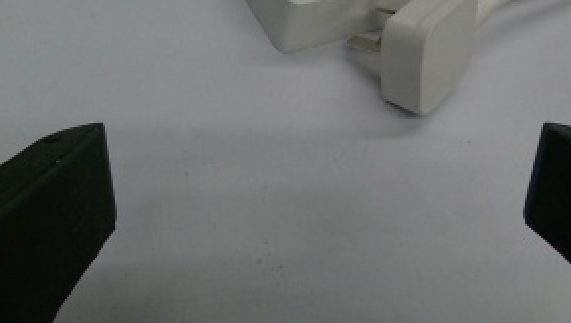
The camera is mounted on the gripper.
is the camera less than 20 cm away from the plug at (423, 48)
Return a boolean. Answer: True
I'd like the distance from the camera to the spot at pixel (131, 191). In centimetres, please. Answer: About 12.5 cm
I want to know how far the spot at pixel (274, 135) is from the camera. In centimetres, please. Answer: About 14.2 cm
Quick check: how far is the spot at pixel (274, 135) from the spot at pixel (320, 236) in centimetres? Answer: About 3.6 cm
